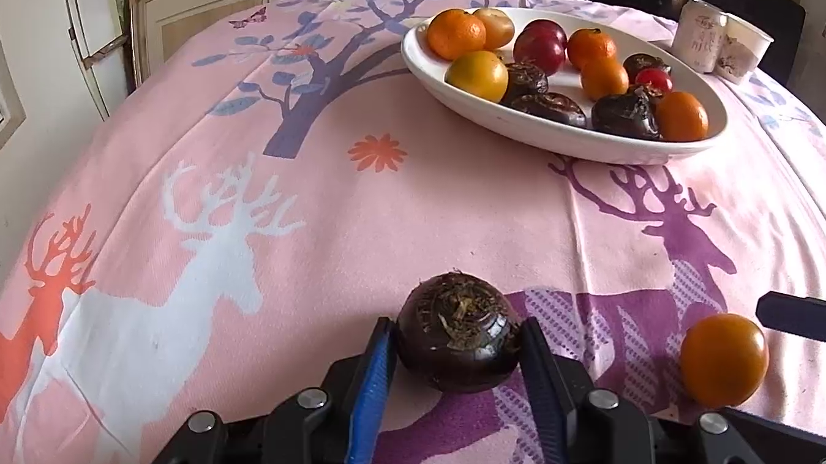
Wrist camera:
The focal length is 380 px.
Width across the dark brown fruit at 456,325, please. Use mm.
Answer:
36 millimetres
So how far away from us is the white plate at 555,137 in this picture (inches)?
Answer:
7.0 inches
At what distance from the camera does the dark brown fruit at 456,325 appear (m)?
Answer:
0.107 metres
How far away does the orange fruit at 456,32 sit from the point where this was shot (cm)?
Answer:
25.7 centimetres
